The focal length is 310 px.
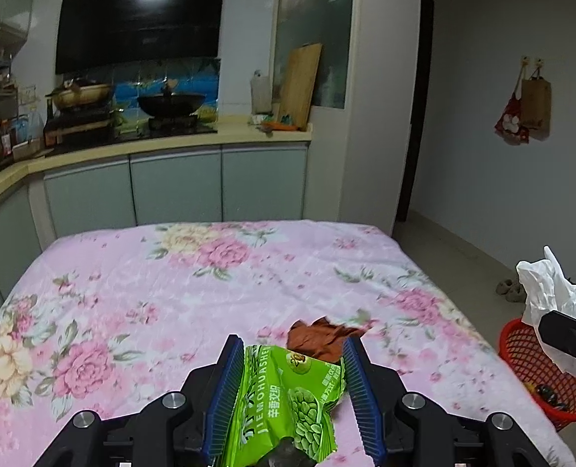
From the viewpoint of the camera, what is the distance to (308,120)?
128.7 cm

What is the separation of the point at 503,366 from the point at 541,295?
0.209 metres

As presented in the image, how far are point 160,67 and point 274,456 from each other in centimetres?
174.8

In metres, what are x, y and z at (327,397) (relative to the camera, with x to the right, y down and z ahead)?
(0.015, 0.060, 0.101)

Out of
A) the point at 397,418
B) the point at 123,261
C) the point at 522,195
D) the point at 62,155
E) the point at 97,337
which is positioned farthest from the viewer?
the point at 522,195

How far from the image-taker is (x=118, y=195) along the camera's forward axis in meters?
1.048

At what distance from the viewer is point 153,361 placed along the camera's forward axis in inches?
10.54

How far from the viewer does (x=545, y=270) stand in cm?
12.9

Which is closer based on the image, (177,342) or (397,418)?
(397,418)

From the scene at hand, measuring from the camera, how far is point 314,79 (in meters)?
1.188

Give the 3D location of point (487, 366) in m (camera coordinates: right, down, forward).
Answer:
(0.227, 0.143, 0.268)

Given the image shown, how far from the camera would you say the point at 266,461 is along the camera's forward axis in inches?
3.00

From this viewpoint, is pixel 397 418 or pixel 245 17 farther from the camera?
pixel 245 17

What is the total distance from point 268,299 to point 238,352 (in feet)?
0.905

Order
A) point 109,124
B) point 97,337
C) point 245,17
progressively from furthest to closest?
point 245,17, point 109,124, point 97,337

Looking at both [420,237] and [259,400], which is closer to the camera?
[259,400]

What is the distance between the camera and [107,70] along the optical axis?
1.230m

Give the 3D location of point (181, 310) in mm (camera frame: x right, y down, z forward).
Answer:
(-128, 90, 344)

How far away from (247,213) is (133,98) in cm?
91.5

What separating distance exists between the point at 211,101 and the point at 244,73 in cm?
24.5

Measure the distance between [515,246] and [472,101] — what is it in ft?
3.593

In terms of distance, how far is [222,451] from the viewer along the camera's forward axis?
0.075m

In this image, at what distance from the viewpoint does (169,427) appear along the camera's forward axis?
6.0 cm
